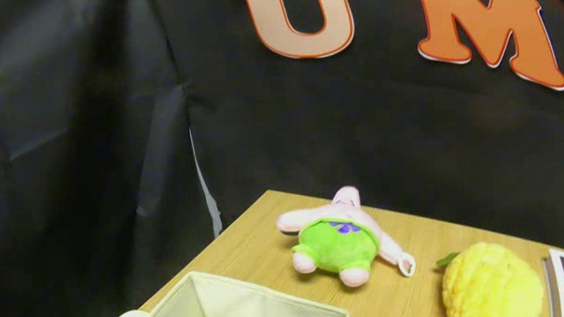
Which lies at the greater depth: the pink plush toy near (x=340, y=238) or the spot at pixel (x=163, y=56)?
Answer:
The spot at pixel (x=163, y=56), it's more distant.
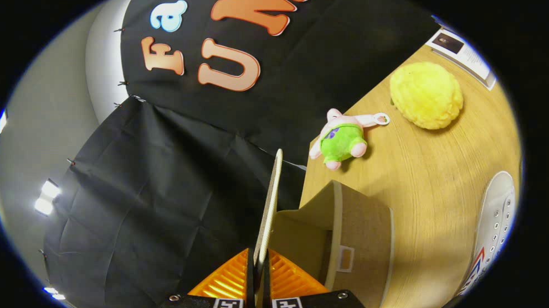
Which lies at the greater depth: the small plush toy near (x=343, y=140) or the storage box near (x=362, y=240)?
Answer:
The small plush toy, it's more distant.
